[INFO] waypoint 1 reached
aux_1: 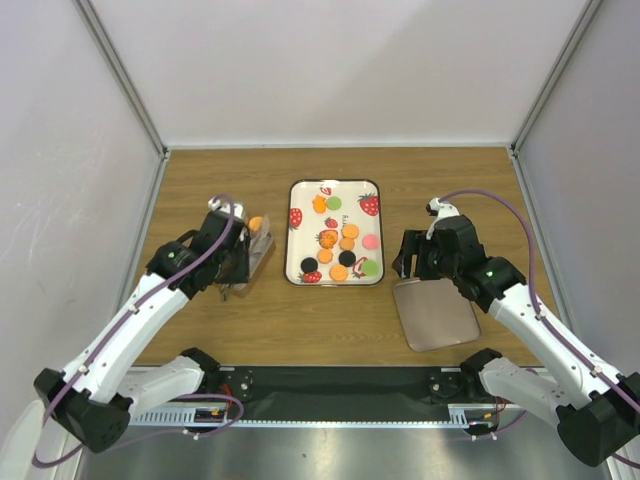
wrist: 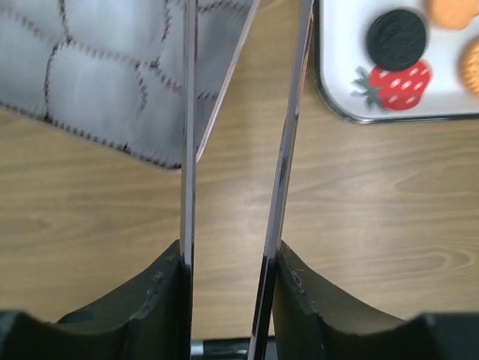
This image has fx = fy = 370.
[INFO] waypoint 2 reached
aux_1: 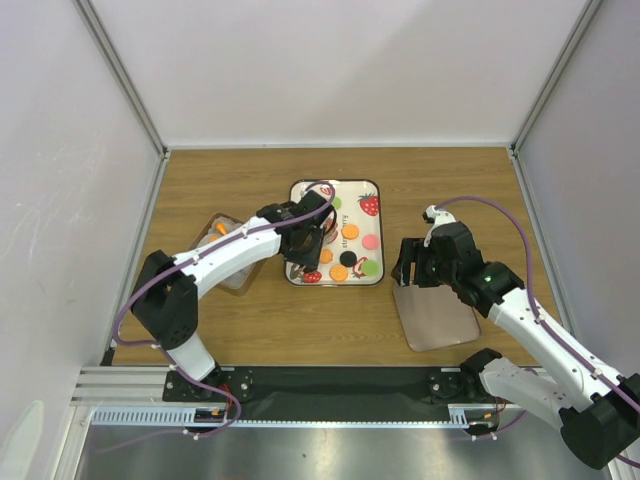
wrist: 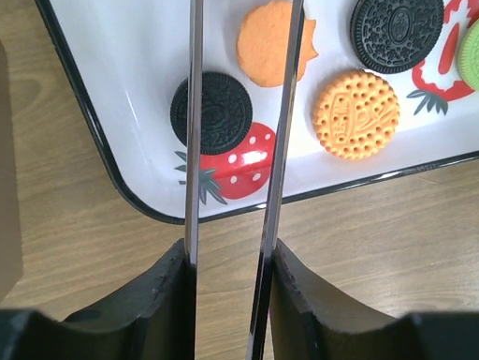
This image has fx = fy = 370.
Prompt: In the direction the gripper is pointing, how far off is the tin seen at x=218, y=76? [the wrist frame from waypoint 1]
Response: ~0.157 meters

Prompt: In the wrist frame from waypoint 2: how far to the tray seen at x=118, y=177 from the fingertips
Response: ~0.099 meters

